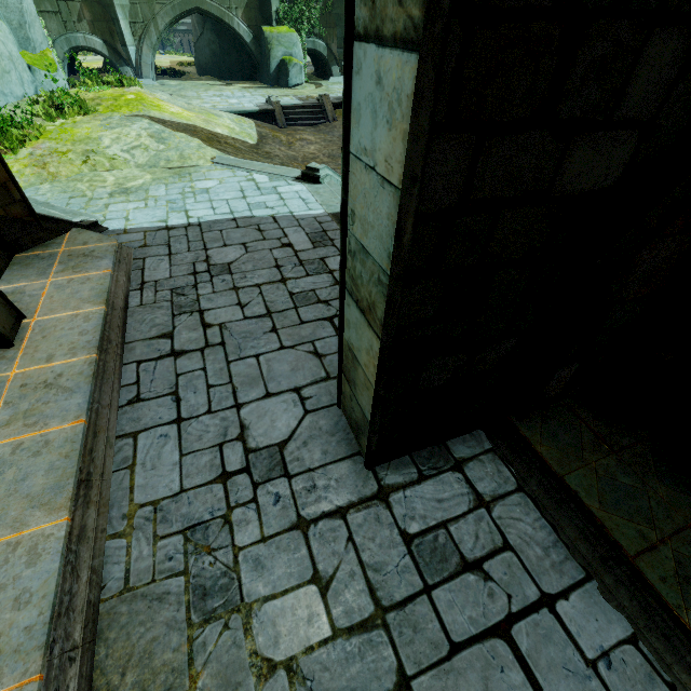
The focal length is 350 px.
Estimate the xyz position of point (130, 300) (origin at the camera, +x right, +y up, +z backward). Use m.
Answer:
(-3.75, 0.78, -6.01)

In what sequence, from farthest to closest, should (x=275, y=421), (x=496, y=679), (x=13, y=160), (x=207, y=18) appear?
(x=207, y=18), (x=13, y=160), (x=275, y=421), (x=496, y=679)

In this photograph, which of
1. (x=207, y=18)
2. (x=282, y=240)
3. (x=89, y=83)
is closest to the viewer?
(x=282, y=240)

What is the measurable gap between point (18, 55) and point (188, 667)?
1989 centimetres

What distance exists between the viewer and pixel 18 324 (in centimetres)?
500

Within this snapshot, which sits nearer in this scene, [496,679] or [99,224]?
[496,679]

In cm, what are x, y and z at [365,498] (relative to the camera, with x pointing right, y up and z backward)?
(21, -162, -366)

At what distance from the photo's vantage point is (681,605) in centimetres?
282

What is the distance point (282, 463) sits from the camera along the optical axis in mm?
3924

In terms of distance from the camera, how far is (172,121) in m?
13.4

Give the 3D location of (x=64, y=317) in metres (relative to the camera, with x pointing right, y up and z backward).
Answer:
(-4.22, 0.41, -5.18)

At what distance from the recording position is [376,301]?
2596 mm

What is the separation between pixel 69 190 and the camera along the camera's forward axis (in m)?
9.49

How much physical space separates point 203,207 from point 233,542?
8.24 m

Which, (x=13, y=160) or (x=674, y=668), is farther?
(x=13, y=160)

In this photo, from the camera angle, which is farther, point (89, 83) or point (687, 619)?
point (89, 83)

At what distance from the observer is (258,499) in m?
3.63

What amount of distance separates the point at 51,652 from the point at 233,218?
807 cm

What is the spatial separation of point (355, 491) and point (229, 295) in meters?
4.14

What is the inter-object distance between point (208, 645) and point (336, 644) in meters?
1.03

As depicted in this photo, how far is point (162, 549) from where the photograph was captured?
10.7ft

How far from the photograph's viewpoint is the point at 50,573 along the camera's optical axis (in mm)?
2852

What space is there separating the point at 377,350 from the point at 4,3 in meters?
20.6
